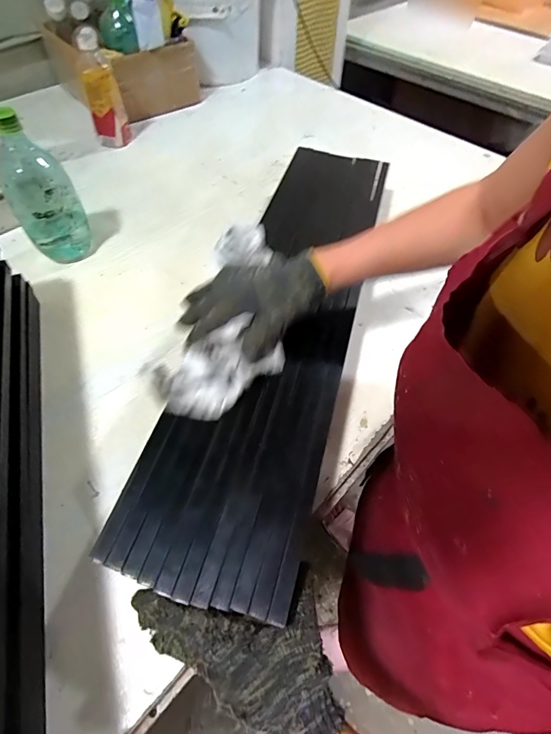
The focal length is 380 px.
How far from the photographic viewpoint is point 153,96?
890 millimetres

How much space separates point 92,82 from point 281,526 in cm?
87.2

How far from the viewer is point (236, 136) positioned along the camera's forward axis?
2.943 ft

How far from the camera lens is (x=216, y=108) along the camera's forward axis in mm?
994

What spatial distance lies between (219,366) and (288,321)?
88 mm

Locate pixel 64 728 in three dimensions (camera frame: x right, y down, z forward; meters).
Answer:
(-0.172, 0.293, 0.308)

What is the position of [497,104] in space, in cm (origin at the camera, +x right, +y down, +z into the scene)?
(82.2, -97.0, 140.2)

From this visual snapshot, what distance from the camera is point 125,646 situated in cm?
34.2

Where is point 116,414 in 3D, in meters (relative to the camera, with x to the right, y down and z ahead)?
(-0.198, 0.058, 0.471)

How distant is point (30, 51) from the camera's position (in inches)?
37.52

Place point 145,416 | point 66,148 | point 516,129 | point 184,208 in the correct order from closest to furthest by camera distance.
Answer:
point 145,416, point 184,208, point 66,148, point 516,129

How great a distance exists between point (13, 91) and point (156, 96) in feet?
1.643

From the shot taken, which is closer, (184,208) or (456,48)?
(184,208)

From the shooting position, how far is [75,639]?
0.342m

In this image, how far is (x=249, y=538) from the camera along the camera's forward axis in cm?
32.6

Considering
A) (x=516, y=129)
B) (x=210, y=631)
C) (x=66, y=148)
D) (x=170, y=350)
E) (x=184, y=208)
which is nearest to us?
(x=210, y=631)

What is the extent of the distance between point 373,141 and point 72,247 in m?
0.729

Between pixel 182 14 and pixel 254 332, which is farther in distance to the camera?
pixel 182 14

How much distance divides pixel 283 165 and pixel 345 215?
30.1 cm

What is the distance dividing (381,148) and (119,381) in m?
0.811

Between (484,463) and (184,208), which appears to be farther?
(184,208)

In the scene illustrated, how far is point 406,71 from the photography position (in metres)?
1.489

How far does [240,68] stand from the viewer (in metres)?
1.053
